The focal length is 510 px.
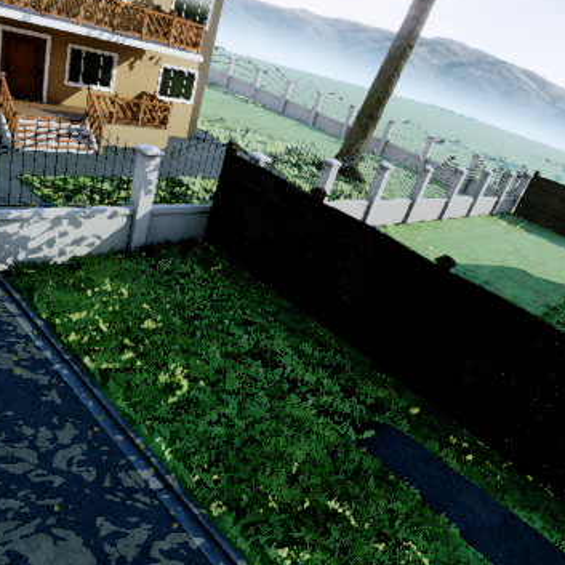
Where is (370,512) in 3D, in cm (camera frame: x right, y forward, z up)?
(118, 682, -313)

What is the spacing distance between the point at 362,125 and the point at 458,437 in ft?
63.2

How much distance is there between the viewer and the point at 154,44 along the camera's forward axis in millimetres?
17455

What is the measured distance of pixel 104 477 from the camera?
6161 millimetres

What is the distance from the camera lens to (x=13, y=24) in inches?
659

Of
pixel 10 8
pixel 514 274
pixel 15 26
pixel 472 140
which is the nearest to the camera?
pixel 10 8

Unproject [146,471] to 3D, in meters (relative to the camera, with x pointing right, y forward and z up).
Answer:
(-1.78, 6.47, -2.47)

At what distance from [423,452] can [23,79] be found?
17649 mm

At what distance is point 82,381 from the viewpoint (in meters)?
7.57

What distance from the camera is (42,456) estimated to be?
6.13 metres

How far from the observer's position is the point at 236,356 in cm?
908

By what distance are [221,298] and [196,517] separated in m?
5.32

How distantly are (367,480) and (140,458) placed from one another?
3.28 metres

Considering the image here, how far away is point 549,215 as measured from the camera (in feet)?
95.1

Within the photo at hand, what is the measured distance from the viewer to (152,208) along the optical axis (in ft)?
37.6

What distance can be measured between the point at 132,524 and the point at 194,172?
1535cm

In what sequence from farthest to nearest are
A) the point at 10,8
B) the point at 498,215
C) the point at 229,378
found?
the point at 498,215 > the point at 10,8 > the point at 229,378

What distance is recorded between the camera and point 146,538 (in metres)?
5.62

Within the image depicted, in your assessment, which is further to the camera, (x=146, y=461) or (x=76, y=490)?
(x=146, y=461)

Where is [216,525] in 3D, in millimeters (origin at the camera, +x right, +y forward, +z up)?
(-806, 6068, -2980)

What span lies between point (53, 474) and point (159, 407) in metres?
1.78

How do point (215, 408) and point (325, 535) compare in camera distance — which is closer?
point (325, 535)

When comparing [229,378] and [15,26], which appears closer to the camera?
[229,378]
